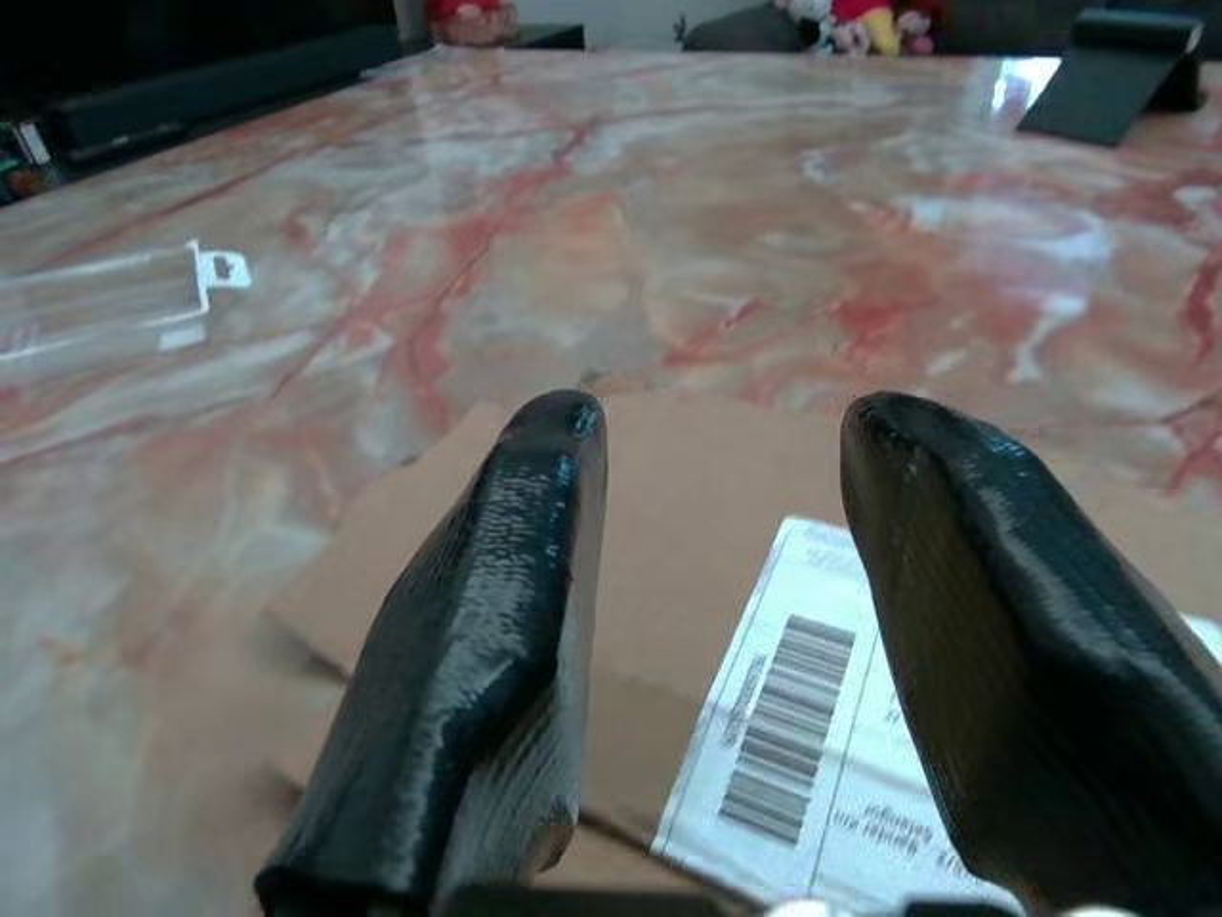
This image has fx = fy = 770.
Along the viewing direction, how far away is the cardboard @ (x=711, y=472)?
234 millimetres
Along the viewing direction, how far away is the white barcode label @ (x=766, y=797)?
148 millimetres
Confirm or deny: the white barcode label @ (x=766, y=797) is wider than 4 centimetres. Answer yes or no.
no
